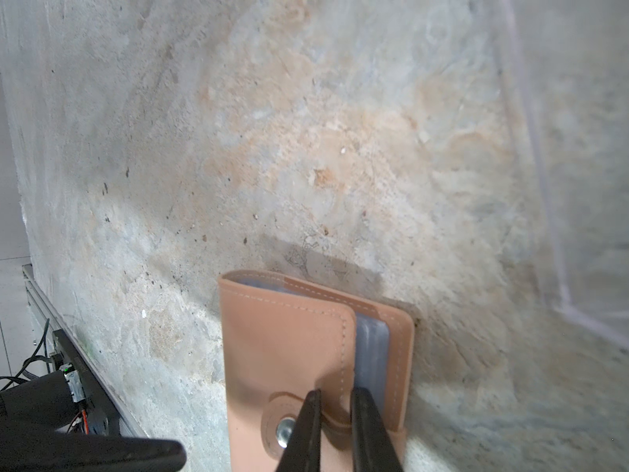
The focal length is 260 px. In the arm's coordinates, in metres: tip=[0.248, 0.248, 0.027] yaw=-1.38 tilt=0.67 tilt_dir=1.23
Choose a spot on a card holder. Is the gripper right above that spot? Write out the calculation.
Card holder: pixel (292, 347)
Where the gripper would land: (334, 407)
Gap right in the picture ≈ -0.018 m
Gap up in the picture ≈ 0.018 m
Picture right, in the arm's axes = (cos(yaw), sin(yaw)) = (cos(-1.38), sin(-1.38)) = (0.190, -0.982)
Picture up, in the arm's axes = (-sin(yaw), cos(yaw)) = (0.982, 0.190)
Move = gap right × picture right + gap up × picture up = -0.018 × (0.190, -0.982) + 0.018 × (0.982, 0.190) = (0.014, 0.021) m
Target = tip + move = (0.248, 0.248) + (0.014, 0.021) = (0.262, 0.269) m
Length of the move = √(0.014² + 0.021²) = 0.025 m
Lined up (within 0.02 m)? 0.025 ≥ 0.02, so no
